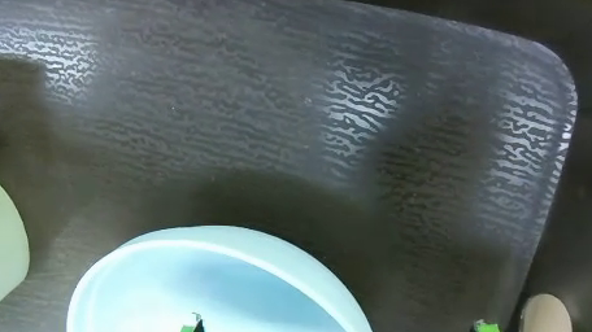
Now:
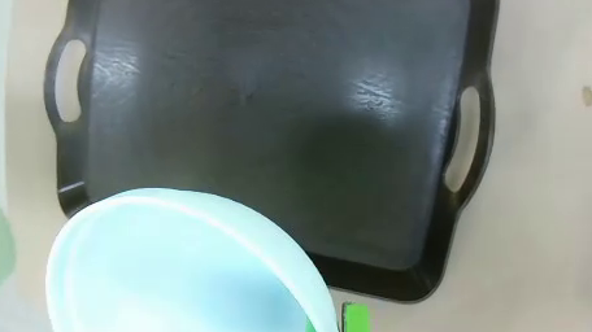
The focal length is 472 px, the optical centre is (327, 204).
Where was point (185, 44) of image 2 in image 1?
[0, 155]
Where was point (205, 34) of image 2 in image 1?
[26, 139]
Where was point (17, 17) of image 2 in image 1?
out of view
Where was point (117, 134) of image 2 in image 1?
out of view
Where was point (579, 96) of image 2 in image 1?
out of view
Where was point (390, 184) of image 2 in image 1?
out of view
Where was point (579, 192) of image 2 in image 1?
out of view
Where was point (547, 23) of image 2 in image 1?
out of view
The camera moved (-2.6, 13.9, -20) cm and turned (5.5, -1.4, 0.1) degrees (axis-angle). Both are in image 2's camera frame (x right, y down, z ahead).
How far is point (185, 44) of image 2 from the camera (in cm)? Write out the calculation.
In image 1: (0, 155)
Lens distortion: too large to triangulate
Depth by eye ~ 39.6 cm
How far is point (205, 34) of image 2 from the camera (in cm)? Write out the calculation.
In image 1: (26, 139)
Lens distortion: too large to triangulate
Depth by eye ~ 39.0 cm
